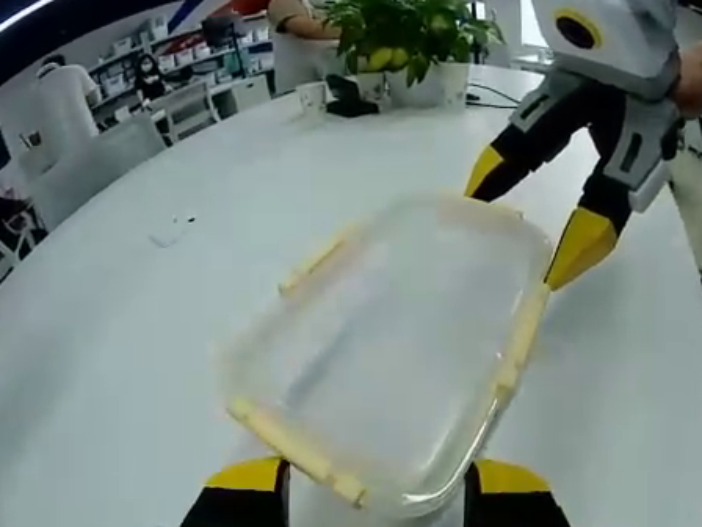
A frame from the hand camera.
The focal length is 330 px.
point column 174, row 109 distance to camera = 2532 millimeters
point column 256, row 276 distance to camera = 291 millimeters
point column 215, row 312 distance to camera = 263 millimeters
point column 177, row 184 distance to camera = 547 millimeters
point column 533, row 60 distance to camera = 2458 millimeters
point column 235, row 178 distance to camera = 498 millimeters
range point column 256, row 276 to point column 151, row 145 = 871 millimeters
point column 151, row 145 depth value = 852 millimeters
